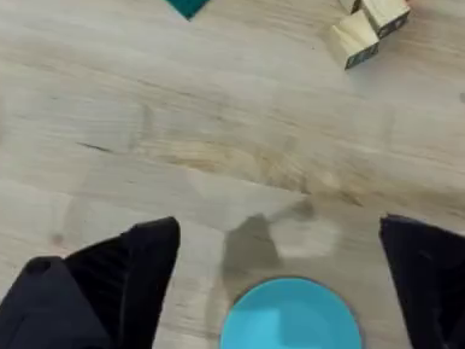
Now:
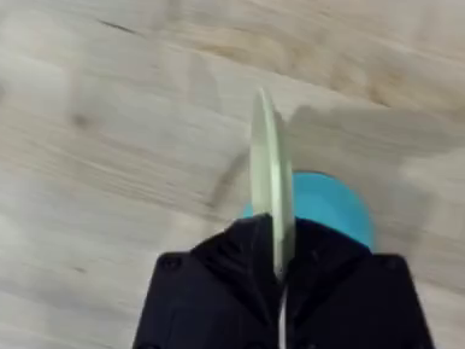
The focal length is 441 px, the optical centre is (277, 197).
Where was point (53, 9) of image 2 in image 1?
[35, 135]
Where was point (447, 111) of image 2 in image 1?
[421, 208]
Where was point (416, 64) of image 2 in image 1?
[384, 164]
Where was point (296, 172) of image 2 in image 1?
[274, 277]
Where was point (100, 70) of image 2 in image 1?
[78, 189]
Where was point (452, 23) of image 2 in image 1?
[415, 124]
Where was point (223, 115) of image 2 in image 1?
[198, 225]
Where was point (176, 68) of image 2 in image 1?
[151, 182]
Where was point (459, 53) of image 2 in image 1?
[426, 151]
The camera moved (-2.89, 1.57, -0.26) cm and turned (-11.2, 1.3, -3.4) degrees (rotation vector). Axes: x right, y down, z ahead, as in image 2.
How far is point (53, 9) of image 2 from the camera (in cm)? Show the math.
Same point in image 1: (35, 135)
Lens distortion: small
With the camera's turn undone = (35, 135) rotated by (11.2, -1.3, 3.4) degrees = (16, 26)
Disparity in x = 16 − 53 = -37 px
Pixels from centre = 16 − 277 = -261 px
Depth = (focal length × move right − pixels from centre × move ahead) ÷ disparity = (441 × (-2.89) − (-261) × (-0.26)) ÷ (-37) = (-1274.49 − 67.86) ÷ (-37) = -1342.35 ÷ (-37) = 36.3 cm
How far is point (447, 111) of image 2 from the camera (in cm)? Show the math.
Same point in image 1: (421, 208)
Lens distortion: small
With the camera's turn undone = (421, 208) rotated by (11.2, -1.3, 3.4) degrees = (413, 130)
Disparity in x = 413 − 447 = -34 px
Pixels from centre = 413 − 277 = 136 px
Depth = (focal length × move right − pixels from centre × move ahead) ÷ disparity = (441 × (-2.89) − 136 × (-0.26)) ÷ (-34) = (-1274.49 − (-35.36)) ÷ (-34) = -1239.13 ÷ (-34) = 36.4 cm
